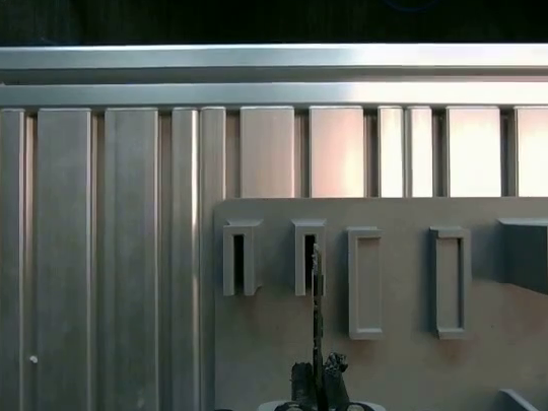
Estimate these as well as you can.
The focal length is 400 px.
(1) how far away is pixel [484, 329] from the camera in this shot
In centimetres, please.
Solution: Roughly 21.9 centimetres from the viewpoint.
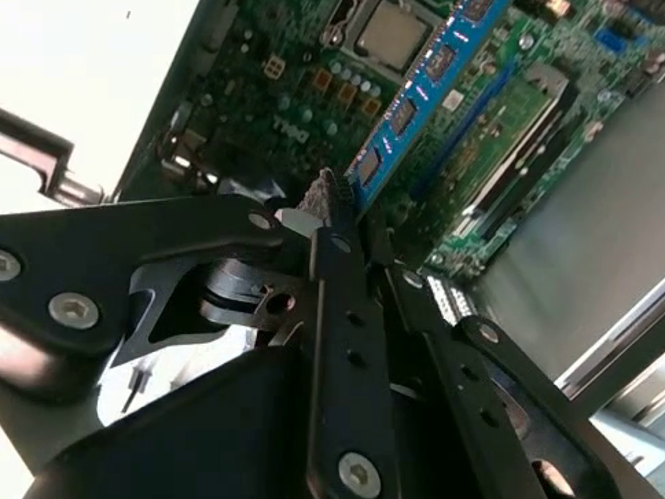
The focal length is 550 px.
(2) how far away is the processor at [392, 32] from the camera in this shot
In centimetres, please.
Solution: Roughly 32.9 centimetres from the viewpoint.
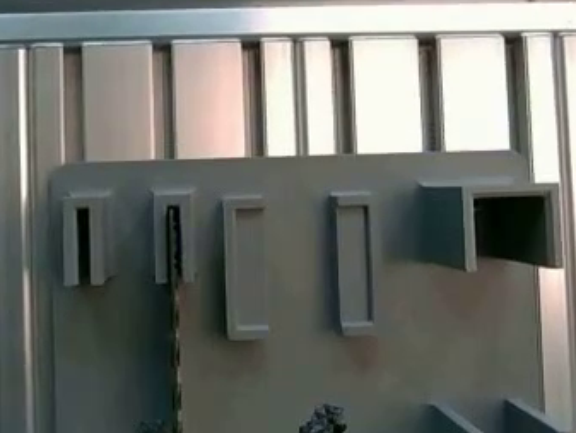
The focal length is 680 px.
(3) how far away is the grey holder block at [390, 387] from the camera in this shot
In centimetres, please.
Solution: Roughly 30.8 centimetres from the viewpoint.
